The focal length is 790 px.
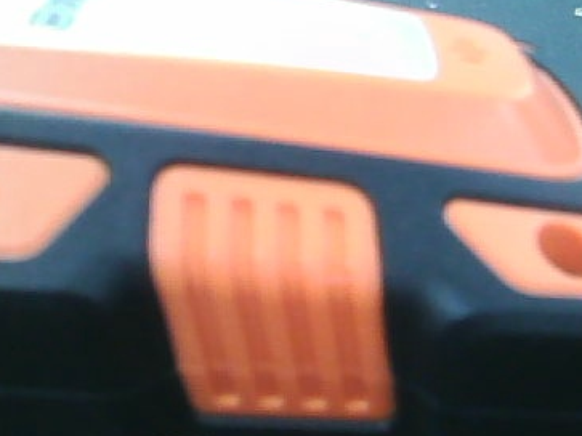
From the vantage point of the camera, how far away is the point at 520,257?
0.064 meters

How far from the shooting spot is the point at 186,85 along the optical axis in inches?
2.80

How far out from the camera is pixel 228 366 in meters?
0.068

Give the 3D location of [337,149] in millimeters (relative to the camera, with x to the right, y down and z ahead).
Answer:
(4, -6, 69)

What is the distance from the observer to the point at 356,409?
0.233 feet

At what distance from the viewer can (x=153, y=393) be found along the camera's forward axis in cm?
6.9

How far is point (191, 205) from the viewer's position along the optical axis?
65 millimetres

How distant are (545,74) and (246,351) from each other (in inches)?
1.72

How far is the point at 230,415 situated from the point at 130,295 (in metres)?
0.016

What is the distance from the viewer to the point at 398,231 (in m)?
0.065

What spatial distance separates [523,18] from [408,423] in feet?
1.507

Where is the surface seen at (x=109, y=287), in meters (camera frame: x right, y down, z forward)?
(-0.014, 0.005, 0.062)

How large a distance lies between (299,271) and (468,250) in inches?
0.55

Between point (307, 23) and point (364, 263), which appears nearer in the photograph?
point (364, 263)

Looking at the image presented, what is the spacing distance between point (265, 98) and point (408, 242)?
1.9 cm

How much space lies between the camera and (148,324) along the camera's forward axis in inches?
2.54

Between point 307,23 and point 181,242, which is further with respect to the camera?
point 307,23

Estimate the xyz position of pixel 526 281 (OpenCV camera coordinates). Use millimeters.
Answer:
(19, 5, 63)

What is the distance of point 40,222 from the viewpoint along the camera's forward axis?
6.3cm
